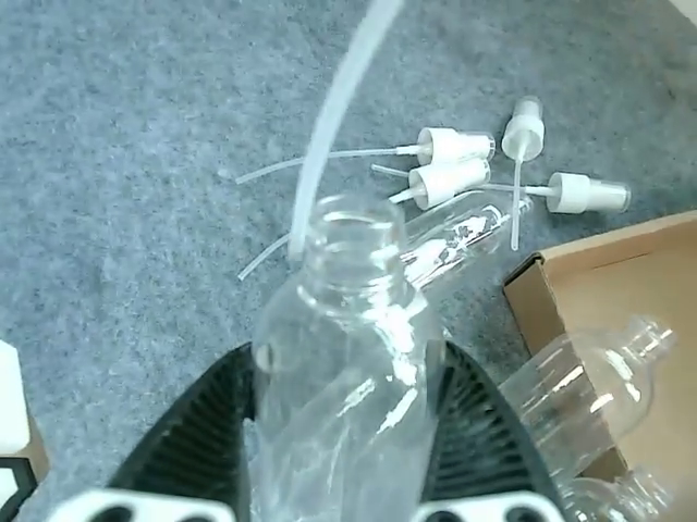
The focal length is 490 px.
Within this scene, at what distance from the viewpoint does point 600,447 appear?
0.723 ft

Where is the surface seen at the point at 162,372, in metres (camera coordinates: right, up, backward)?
(-0.087, -0.049, -0.218)

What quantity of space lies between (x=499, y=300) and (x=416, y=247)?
0.052 m

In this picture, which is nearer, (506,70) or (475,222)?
(475,222)

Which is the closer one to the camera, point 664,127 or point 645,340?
point 645,340

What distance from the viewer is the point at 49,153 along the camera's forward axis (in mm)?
251

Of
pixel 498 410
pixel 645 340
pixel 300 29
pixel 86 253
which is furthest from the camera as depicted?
pixel 300 29

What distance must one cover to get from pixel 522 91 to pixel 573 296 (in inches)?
5.28

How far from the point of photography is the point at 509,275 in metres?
0.258

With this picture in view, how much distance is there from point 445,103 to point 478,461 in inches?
9.85

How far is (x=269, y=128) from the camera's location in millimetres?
276

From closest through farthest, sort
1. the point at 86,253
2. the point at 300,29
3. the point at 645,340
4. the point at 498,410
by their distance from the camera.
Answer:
the point at 498,410 → the point at 86,253 → the point at 645,340 → the point at 300,29

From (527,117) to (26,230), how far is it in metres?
0.272

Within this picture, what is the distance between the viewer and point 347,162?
0.274 m

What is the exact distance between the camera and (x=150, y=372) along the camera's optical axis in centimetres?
21.7

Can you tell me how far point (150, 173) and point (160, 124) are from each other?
31 mm

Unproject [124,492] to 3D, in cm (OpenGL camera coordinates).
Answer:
(-3.7, -3.6, -7.6)

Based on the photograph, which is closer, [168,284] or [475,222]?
[168,284]

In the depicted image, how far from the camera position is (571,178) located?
0.266 metres

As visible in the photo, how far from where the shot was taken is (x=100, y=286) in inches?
8.98

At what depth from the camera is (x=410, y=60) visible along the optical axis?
1.020ft

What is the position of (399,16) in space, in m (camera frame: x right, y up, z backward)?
(0.025, 0.161, -0.325)

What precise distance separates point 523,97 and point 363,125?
104 mm
